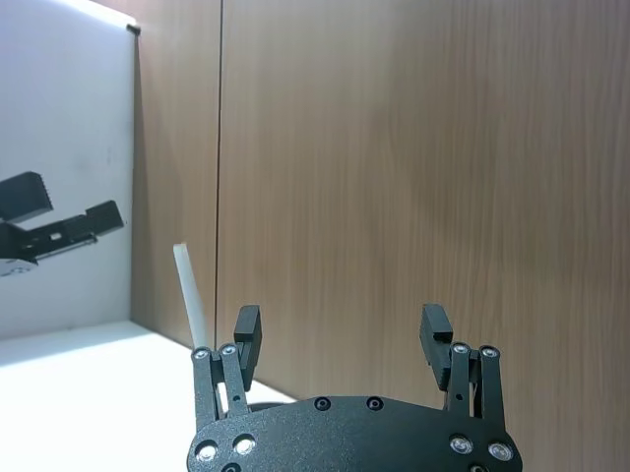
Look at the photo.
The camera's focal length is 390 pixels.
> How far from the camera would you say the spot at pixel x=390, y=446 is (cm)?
approx. 10.1 cm
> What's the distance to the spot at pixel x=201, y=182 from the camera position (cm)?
approx. 65.2 cm
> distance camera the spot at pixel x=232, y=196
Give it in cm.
approx. 59.1 cm
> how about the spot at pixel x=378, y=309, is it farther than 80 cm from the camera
no
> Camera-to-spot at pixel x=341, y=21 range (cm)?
approx. 44.0 cm
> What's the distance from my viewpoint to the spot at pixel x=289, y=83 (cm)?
approx. 49.9 cm
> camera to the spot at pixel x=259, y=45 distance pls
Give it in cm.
approx. 53.9 cm
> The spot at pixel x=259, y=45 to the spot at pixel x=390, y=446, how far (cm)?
approx. 55.3 cm
